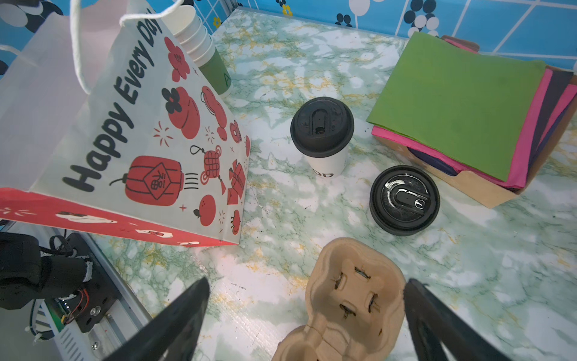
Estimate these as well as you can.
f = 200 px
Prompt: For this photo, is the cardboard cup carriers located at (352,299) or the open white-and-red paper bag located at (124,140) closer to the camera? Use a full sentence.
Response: Measured from the camera, the closer of the cardboard cup carriers located at (352,299) and the open white-and-red paper bag located at (124,140) is the open white-and-red paper bag.

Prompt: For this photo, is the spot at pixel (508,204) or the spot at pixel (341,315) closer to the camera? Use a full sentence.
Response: Measured from the camera, the closer of the spot at pixel (508,204) and the spot at pixel (341,315) is the spot at pixel (341,315).

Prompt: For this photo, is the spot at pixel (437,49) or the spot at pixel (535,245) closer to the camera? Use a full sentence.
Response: Measured from the camera, the closer of the spot at pixel (437,49) and the spot at pixel (535,245) is the spot at pixel (535,245).

